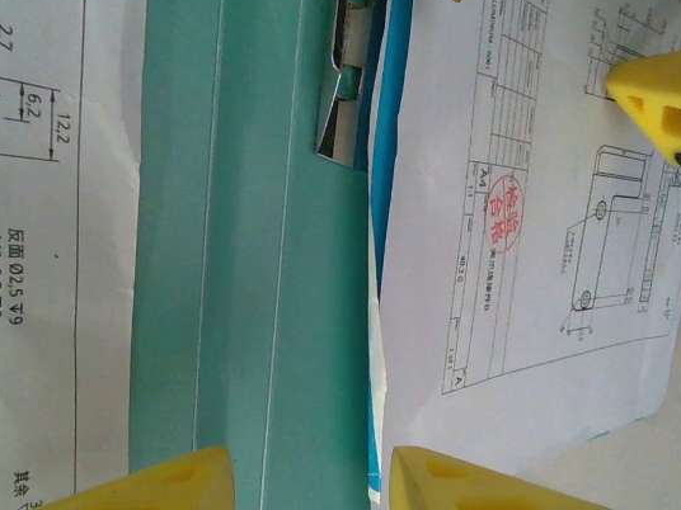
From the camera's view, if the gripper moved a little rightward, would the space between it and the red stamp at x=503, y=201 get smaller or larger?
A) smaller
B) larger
A
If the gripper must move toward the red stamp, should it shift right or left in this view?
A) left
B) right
B
